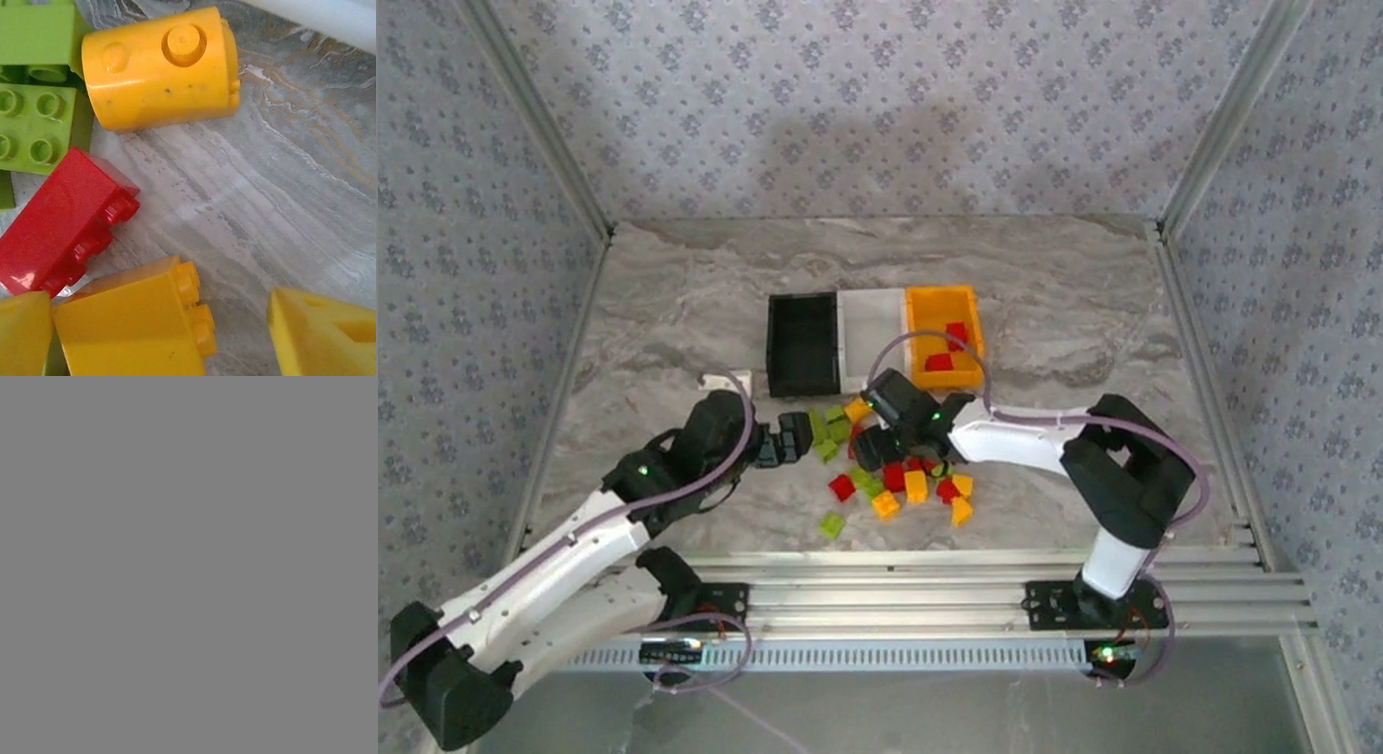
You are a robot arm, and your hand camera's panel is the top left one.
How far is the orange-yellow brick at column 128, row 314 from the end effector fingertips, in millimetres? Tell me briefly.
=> About 10 millimetres from the orange-yellow brick at column 128, row 314.
